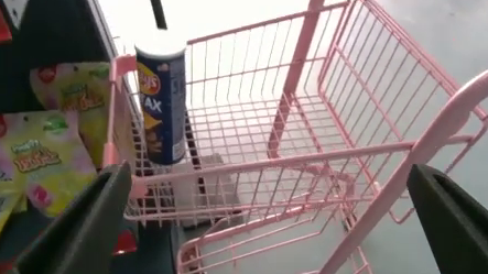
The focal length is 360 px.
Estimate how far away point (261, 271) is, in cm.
116.7
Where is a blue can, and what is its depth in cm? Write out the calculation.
Position in the image: (161, 103)
Edges: (140, 97), (185, 97)
Apparent size = 185 - 140 = 45 px
True size ≈ 6.5 cm
Depth = focal length · true size / apparent size = 360 · 6.5 / 45 = 52.0 cm
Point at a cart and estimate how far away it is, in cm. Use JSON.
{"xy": [379, 208], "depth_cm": 51.1}
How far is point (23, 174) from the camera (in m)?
0.607
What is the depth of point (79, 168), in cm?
61.5
